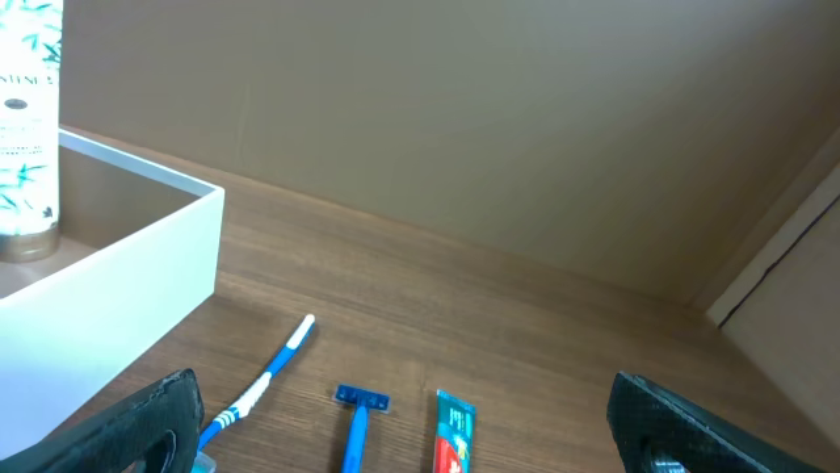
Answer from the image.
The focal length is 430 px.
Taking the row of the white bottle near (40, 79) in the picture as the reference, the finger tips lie below it.
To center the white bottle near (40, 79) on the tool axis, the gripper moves 27 centimetres left and 5 centimetres up.
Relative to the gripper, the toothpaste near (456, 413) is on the right.
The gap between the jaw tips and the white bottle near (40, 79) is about 36 centimetres.
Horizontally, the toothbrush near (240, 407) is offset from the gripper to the left.
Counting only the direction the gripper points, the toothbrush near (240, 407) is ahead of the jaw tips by 13 centimetres.
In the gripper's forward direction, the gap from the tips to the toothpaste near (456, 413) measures 17 centimetres.
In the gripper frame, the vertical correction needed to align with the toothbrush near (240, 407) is 14 centimetres down.
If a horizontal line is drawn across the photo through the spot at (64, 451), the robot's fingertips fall above it.
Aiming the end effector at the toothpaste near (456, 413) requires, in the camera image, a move down.
